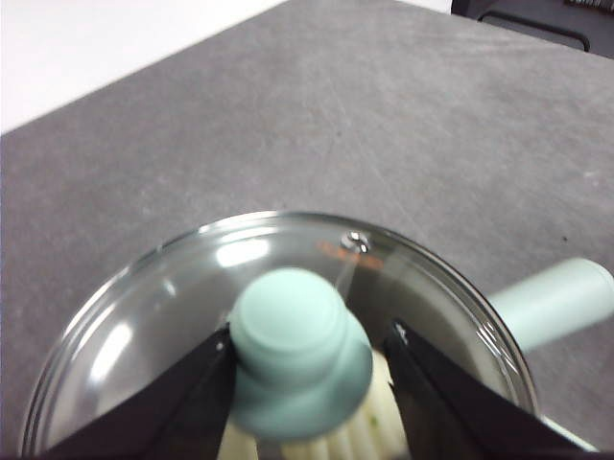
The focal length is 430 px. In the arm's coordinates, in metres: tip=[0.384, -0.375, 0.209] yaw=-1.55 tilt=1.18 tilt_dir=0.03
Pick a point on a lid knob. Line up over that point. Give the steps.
Lid knob: at (299, 350)
Where the gripper would land: (317, 334)
Gap right in the picture ≈ -0.004 m
Gap up in the picture ≈ -0.011 m
Picture right, in the arm's axes = (cos(yaw), sin(yaw)) = (cos(-1.55), sin(-1.55)) = (0.021, -1.000)
Picture up, in the arm's axes = (-sin(yaw), cos(yaw)) = (1.000, 0.021)
Move = gap right × picture right + gap up × picture up = -0.004 × (0.021, -1.000) + (-0.011) × (1.000, 0.021) = (-0.011, 0.004) m
Goal = tip + move = (0.384, -0.375) + (-0.011, 0.004) = (0.373, -0.371) m
Length of the move = √((-0.011)² + 0.004²) = 0.012 m
Lined up to begin with (within 0.02 m)? 0.012 < 0.02, so yes
